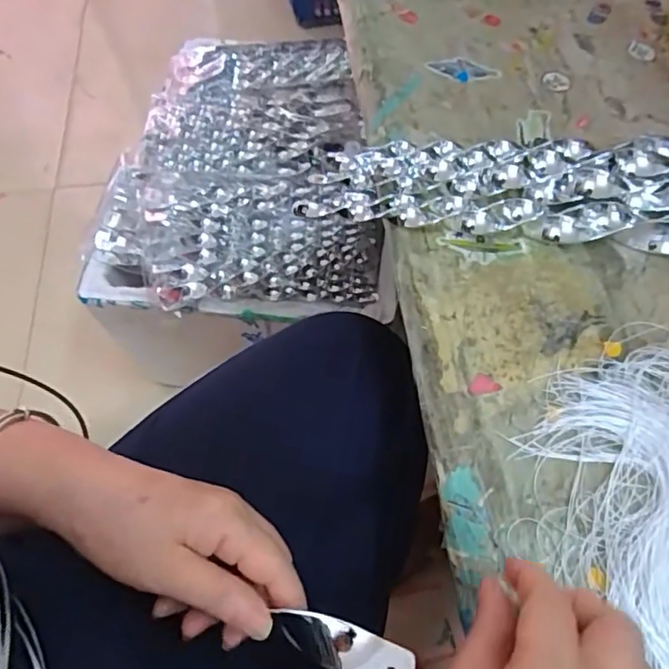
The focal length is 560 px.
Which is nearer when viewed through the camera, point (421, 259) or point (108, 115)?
point (421, 259)

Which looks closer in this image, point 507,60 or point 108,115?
point 507,60

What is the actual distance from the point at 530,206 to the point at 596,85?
0.563 feet

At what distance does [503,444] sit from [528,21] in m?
0.431

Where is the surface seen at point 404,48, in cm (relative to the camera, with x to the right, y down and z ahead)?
(6.5, -25.8, 50.5)

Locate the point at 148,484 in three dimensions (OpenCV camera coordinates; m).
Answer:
(-0.089, 0.073, 0.282)

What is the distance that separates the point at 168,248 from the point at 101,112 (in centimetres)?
90.8

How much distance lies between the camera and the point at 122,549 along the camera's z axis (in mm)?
267

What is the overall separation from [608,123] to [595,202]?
121 mm

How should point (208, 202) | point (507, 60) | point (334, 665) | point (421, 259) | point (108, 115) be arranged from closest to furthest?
point (334, 665)
point (421, 259)
point (507, 60)
point (208, 202)
point (108, 115)

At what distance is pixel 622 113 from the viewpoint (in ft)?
1.489

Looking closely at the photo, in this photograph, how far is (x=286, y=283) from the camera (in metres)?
0.805

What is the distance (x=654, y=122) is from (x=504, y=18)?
18.1 centimetres

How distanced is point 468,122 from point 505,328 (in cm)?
19.9

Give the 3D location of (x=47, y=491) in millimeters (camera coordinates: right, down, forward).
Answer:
(-130, 73, 273)

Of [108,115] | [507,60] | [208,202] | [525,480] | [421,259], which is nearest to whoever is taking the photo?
[525,480]

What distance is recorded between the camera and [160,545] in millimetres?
268

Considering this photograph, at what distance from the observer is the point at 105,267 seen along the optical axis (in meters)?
0.852

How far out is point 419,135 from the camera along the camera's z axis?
44.5 cm

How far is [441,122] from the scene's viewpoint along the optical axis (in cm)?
45.8

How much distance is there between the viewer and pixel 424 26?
0.516 m

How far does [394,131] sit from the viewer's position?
449 mm

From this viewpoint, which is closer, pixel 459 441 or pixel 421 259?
pixel 459 441
